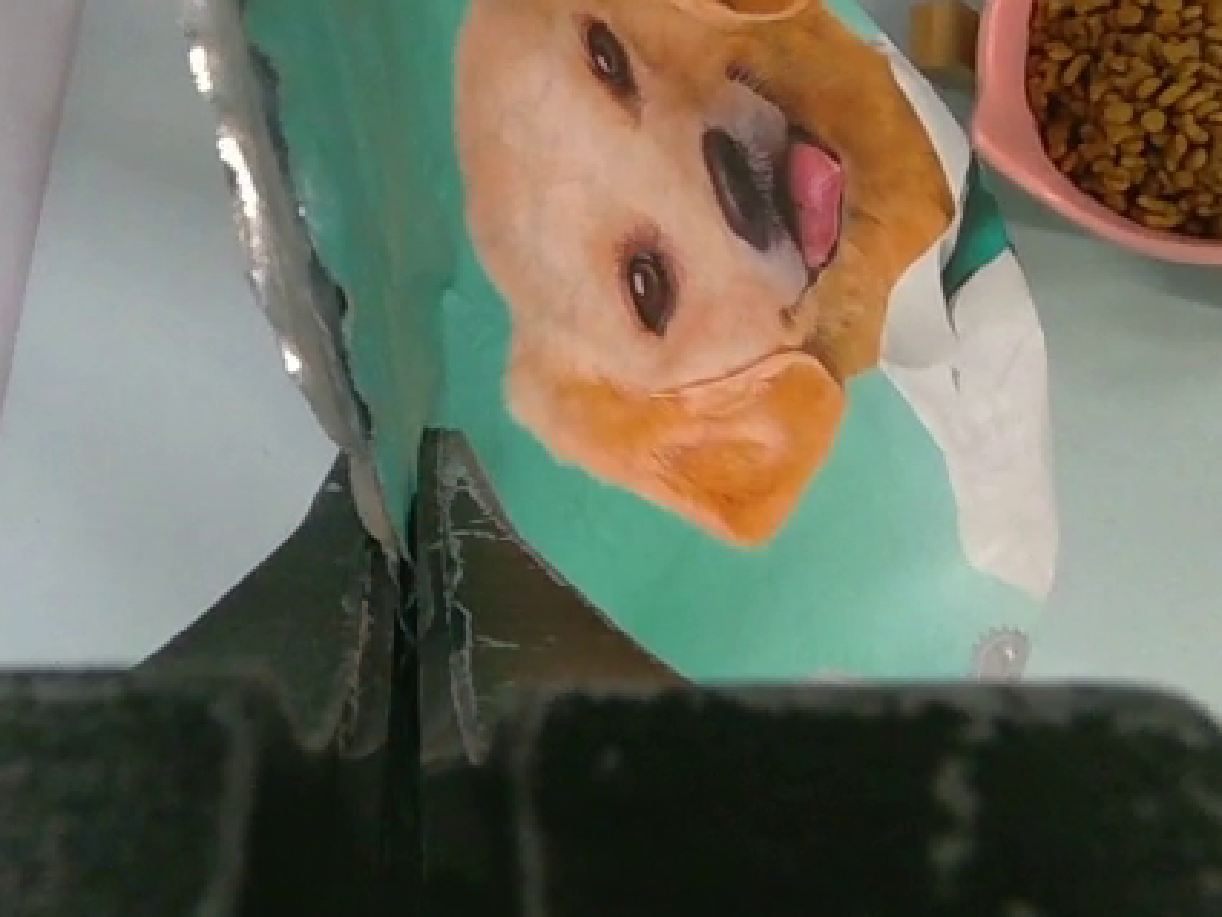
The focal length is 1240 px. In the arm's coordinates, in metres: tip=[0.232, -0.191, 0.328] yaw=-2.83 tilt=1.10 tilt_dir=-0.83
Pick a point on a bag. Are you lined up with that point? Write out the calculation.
Bag: at (659, 242)
Where the gripper would land if lowered straight down: (588, 442)
Error right in the image ≈ 0.002 m
Error up in the image ≈ 0.030 m
Image right, in the arm's axes = (cos(yaw), sin(yaw)) = (cos(-2.83), sin(-2.83)) = (-0.952, -0.307)
Image up, in the arm's axes = (-sin(yaw), cos(yaw)) = (0.307, -0.952)
Move = error right × image right + error up × image up = 0.002 × (-0.952, -0.307) + 0.030 × (0.307, -0.952) = (0.007, -0.029) m
Goal = tip + move = (0.232, -0.191) + (0.007, -0.029) = (0.239, -0.220) m
Length of the move = √(0.007² + (-0.029)²) = 0.030 m
Lined up (within 0.02 m)? 0.030 ≥ 0.02, so no
